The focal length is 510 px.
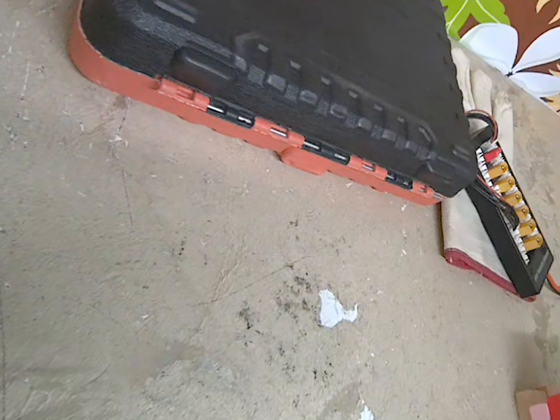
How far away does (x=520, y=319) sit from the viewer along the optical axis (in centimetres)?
42.1

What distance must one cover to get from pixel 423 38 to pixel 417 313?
196 millimetres

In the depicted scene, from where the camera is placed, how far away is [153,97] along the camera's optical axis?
0.270 metres

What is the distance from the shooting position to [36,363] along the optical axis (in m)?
0.218

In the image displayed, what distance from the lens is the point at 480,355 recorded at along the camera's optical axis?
369 mm

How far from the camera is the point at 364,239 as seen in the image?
344mm

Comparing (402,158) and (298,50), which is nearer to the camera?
(298,50)

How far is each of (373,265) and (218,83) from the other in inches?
6.11

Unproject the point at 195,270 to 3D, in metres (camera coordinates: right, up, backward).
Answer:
(-0.037, -0.027, -0.268)

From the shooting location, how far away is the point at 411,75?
1.138 ft

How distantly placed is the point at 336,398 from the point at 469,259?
16.5 cm

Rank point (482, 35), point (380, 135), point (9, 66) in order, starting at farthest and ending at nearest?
point (482, 35) > point (380, 135) > point (9, 66)

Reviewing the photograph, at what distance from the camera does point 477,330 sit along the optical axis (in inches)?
14.93

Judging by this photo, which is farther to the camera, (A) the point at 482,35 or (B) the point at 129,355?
(A) the point at 482,35

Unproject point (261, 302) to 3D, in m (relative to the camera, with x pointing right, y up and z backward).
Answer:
(-0.006, -0.045, -0.281)

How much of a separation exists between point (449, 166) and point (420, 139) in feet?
0.113

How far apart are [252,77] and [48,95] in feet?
0.295

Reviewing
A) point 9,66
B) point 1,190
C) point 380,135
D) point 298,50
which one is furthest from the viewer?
point 380,135

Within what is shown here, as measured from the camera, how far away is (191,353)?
0.823 feet

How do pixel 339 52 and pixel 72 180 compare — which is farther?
pixel 339 52

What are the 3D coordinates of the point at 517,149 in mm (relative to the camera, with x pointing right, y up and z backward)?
(282, 67, -557)

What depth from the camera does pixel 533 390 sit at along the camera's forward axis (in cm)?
38.0

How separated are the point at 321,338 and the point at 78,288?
0.411ft
